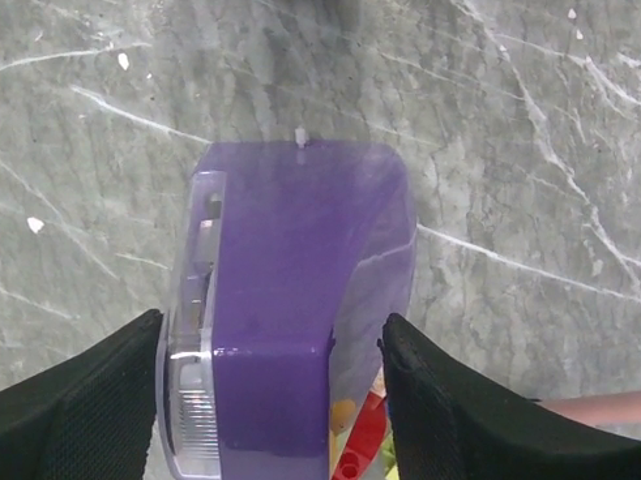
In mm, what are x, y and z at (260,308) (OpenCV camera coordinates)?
(-15, 17, 141)

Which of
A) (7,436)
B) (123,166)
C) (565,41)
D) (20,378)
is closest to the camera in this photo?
(7,436)

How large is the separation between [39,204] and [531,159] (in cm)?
27.1

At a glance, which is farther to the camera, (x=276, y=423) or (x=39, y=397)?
(x=276, y=423)

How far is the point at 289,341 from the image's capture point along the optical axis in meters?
0.131

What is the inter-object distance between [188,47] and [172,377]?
210 mm

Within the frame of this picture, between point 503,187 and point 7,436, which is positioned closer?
point 7,436

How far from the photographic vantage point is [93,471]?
0.314 feet

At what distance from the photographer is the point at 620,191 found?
0.999ft

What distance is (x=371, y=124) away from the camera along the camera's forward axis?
29.9 cm

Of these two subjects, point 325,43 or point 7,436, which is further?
point 325,43

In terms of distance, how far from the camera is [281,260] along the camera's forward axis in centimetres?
15.9

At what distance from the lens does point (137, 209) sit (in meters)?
0.313

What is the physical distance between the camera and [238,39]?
29.1cm

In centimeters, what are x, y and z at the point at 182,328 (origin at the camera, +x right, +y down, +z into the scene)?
(-3.5, 2.2, 13.9)

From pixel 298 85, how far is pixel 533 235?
0.490 ft

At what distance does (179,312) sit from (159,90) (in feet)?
0.620

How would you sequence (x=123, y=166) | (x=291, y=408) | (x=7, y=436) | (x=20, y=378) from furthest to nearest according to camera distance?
(x=20, y=378), (x=123, y=166), (x=291, y=408), (x=7, y=436)

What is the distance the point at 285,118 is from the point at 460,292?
0.447 ft

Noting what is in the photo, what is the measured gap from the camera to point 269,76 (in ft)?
0.967

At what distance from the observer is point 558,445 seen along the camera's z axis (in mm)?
66

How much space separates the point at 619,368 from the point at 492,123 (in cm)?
16.0

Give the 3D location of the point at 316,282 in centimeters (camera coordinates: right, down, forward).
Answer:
(-0.1, 1.1, 15.1)
